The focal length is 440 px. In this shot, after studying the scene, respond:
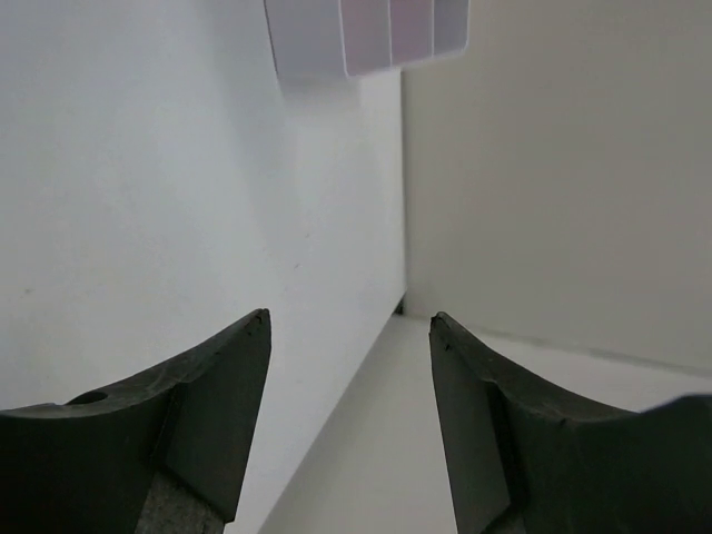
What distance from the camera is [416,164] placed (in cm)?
72.2

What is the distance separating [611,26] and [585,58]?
0.041 meters

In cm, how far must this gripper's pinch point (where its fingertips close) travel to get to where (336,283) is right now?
41.9

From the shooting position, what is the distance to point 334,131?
0.495m

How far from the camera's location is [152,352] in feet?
1.029

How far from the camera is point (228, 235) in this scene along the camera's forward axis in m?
0.366

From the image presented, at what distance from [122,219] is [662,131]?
23.75 inches

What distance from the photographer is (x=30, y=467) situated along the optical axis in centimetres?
4.9

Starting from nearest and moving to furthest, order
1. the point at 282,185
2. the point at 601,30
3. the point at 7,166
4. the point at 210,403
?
the point at 210,403 → the point at 7,166 → the point at 282,185 → the point at 601,30

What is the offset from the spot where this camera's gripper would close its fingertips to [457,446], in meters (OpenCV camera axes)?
(0.028, 0.025, -0.045)

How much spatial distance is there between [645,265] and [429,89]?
0.410 metres

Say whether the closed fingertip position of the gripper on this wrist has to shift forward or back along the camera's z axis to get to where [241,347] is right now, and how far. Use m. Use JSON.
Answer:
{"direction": "back", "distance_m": 0.032}

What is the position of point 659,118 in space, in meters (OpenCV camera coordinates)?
(0.363, -0.180, 0.534)

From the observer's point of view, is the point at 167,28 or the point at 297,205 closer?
the point at 167,28

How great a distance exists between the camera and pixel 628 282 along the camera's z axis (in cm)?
65.8

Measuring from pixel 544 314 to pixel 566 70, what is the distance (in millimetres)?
396

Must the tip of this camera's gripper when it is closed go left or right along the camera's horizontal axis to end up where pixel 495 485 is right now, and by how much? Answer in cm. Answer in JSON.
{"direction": "right", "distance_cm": 2.8}

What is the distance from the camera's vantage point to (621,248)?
0.639 metres

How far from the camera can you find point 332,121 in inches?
19.11

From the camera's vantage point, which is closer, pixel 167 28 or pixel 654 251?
pixel 167 28

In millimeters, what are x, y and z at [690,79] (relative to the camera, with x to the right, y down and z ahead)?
(376, -214, 501)

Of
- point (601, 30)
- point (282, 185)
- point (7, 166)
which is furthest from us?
point (601, 30)

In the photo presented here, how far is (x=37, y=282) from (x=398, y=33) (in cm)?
36.0

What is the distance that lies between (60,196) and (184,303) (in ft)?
0.394

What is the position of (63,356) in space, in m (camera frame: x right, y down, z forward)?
(-0.178, 0.055, 0.254)

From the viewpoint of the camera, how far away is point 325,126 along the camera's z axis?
474mm

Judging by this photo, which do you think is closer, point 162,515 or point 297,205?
point 162,515
